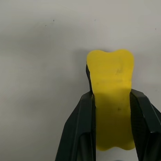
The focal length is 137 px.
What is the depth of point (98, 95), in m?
0.09
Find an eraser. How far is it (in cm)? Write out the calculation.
Location: (111, 90)
Endpoints: (109, 52), (111, 147)
Size in the image = √((111 − 109)² + (147 − 52)²) = 95 px
Physical size ≈ 6.2 cm
Depth = focal length × physical size ÷ size in the image = 137 × 6.2 ÷ 95 = 8.9 cm
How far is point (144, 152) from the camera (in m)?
0.07
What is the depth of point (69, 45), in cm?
11.0
